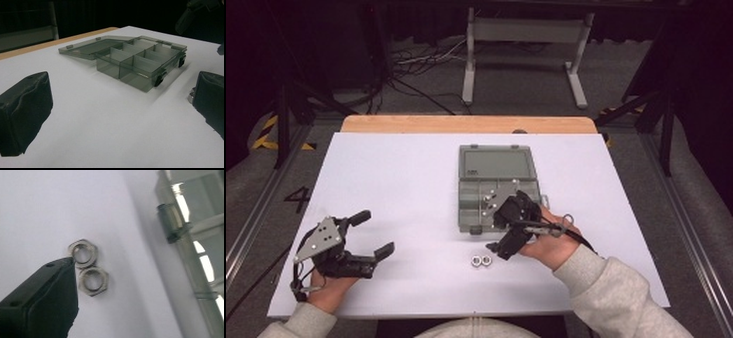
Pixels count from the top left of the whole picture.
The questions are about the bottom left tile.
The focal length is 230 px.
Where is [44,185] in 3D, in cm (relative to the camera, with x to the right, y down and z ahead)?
(-5.3, -5.5, 19.5)

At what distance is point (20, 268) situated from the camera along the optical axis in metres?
0.185

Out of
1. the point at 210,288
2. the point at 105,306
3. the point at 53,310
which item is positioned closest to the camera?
the point at 53,310

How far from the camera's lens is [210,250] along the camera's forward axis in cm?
18.4

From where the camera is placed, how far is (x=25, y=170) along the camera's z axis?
19.7cm

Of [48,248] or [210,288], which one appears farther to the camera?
[48,248]

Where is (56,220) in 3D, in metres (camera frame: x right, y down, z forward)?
(-0.043, -0.027, 0.191)

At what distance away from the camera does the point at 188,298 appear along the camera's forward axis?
0.589ft

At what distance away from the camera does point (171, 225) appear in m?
0.157

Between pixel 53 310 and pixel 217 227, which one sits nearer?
pixel 53 310

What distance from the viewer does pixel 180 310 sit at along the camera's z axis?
0.178 m

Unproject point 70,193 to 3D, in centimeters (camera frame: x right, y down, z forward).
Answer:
(-3.3, -4.9, 19.4)

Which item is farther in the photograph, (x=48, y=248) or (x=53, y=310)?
(x=48, y=248)

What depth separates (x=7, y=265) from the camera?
7.29 inches

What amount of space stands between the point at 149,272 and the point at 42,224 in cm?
9.2

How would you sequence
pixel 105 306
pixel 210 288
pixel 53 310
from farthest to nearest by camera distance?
pixel 105 306, pixel 210 288, pixel 53 310

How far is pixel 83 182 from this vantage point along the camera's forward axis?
19.6 centimetres

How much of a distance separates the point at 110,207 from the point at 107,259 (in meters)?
0.043

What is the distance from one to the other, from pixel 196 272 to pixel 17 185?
0.508 ft

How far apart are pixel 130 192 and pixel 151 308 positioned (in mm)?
98

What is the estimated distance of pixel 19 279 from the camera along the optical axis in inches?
7.23

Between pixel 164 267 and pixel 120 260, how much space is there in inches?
1.41

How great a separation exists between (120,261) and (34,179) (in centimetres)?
9.6
